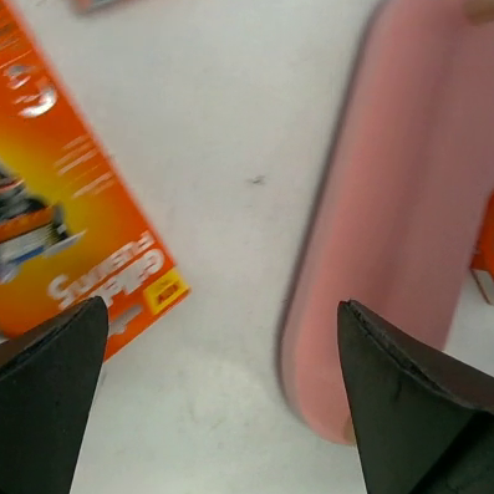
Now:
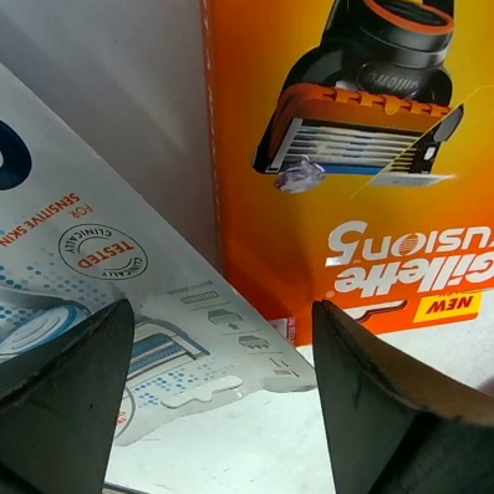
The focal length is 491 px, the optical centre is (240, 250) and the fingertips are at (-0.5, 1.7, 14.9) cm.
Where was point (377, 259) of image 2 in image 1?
[88, 289]
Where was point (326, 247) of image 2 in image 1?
[52, 298]
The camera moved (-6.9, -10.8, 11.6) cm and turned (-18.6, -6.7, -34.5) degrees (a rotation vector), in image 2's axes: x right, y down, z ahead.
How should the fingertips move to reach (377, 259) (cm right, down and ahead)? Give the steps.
Match in image 1: (88, 289)
Lens distortion: small
Without the rotation = (88, 289) rotated by (18.6, 6.7, 34.5) degrees = (192, 58)
Shift in y = 58 - 259 = -201 px
Pixels from centre = 58 - 250 = -192 px
Depth = (focal length * move down - pixels from centre * move ahead) / shift = (491 * (-10.8) - (-192) * 11.6) / (-201) = (-5302.8 - (-2227.2)) / (-201) = -3075.6 / (-201) = 15.3 cm
Right of the camera = (x - centre x) * depth / focal length = (377 - 240) * 15.3 / 491 = 4.3 cm
Down from the camera = (y - centre y) * depth / focal length = (259 - 250) * 15.3 / 491 = 0.3 cm
From the fingertips = (right, down, depth) - fingertips = (4.3, 0.3, 15.3) - (-0.5, 1.7, 14.9) = (4.8, -1.4, 0.4) cm
Would closing now pinch that exact spot? maybe
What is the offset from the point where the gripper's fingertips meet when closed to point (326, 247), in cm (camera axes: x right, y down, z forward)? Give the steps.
Match in image 1: (52, 298)
Lens distortion: small
Without the rotation = (52, 298) rotated by (18.6, 6.7, 34.5) degrees = (158, 45)
Shift in y = 45 - 247 = -202 px
Pixels from centre = 45 - 250 = -205 px
Depth = (focal length * move down - pixels from centre * move ahead) / shift = (491 * (-10.8) - (-205) * 11.6) / (-202) = (-5302.8 - (-2378)) / (-202) = -2924.8 / (-202) = 14.5 cm
Right of the camera = (x - centre x) * depth / focal length = (326 - 240) * 14.5 / 491 = 2.5 cm
Down from the camera = (y - centre y) * depth / focal length = (247 - 250) * 14.5 / 491 = -0.1 cm
From the fingertips = (right, down, depth) - fingertips = (2.5, -0.1, 14.5) - (-0.5, 1.7, 14.9) = (3.0, -1.8, -0.4) cm
Would closing now pinch that exact spot? maybe
